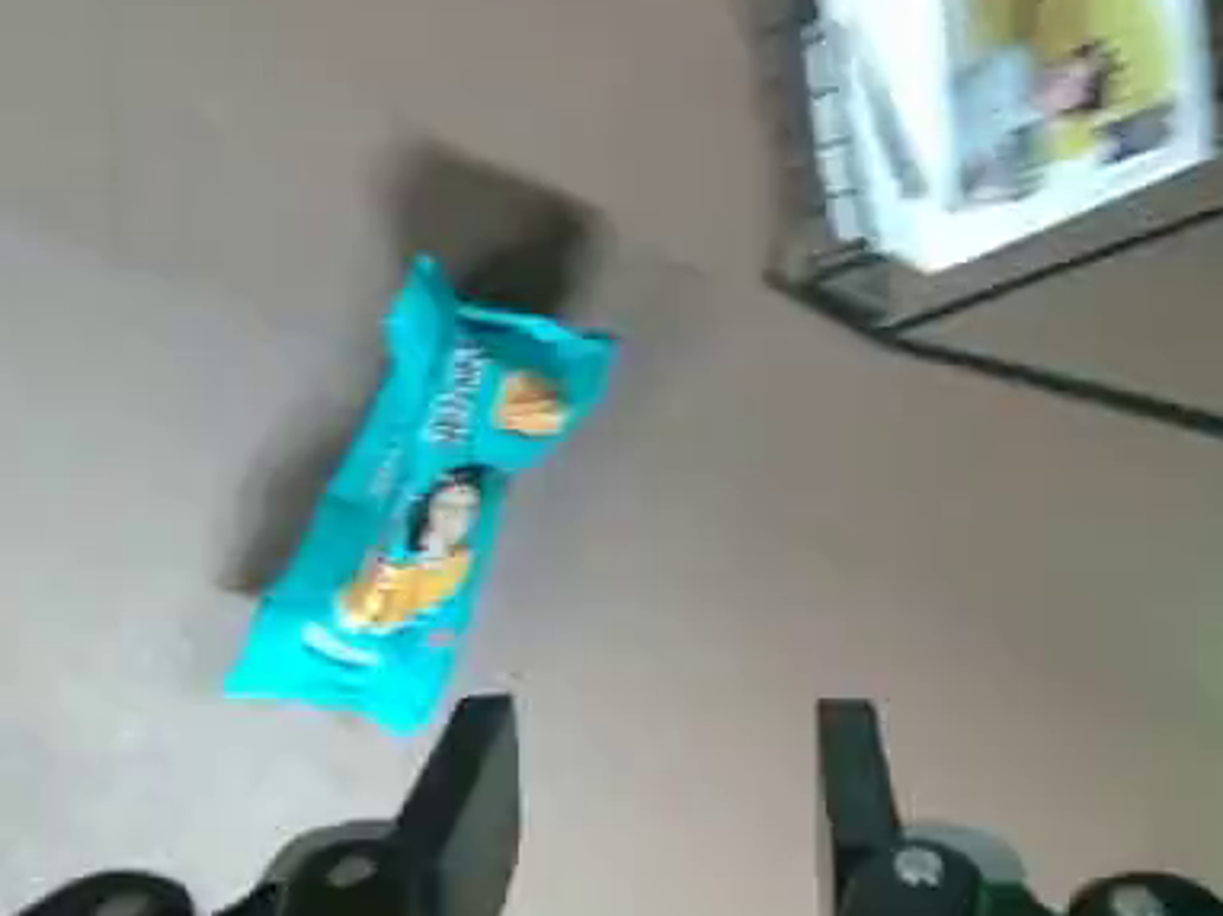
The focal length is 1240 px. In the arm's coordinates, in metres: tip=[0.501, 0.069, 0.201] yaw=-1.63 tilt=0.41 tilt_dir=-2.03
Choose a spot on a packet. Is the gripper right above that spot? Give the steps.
Packet: at (421, 504)
Where the gripper would land: (473, 400)
Error right in the picture: about -0.014 m
Error up in the picture: about -0.024 m
Picture right, in the arm's axes = (cos(yaw), sin(yaw)) = (cos(-1.63), sin(-1.63)) = (-0.059, -0.998)
Picture up, in the arm's axes = (-sin(yaw), cos(yaw)) = (0.998, -0.059)
Move = error right * picture right + error up * picture up = -0.014 * (-0.059, -0.998) + (-0.024) * (0.998, -0.059) = (-0.023, 0.015) m
Goal = tip + move = (0.501, 0.069) + (-0.023, 0.015) = (0.478, 0.084) m
Distance to move = sqrt((-0.023)^2 + 0.015^2) = 0.027 m
Lined up (within 0.02 m)? 0.027 >= 0.02, so no
